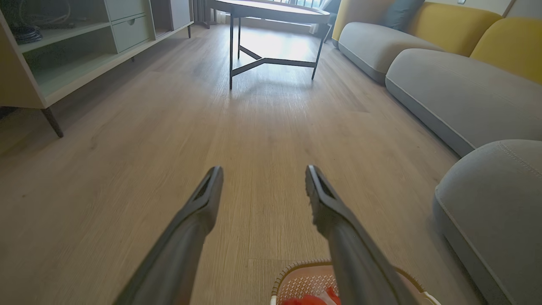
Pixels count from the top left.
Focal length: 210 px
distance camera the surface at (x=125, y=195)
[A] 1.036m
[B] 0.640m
B
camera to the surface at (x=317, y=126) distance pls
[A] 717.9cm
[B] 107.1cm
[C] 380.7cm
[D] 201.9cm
B
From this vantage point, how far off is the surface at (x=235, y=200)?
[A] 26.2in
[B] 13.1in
A
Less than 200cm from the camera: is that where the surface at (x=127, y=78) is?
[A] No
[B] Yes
B
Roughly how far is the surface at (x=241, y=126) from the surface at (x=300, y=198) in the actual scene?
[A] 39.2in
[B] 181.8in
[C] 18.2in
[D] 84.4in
C
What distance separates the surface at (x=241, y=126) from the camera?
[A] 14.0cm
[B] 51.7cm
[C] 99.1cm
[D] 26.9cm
C
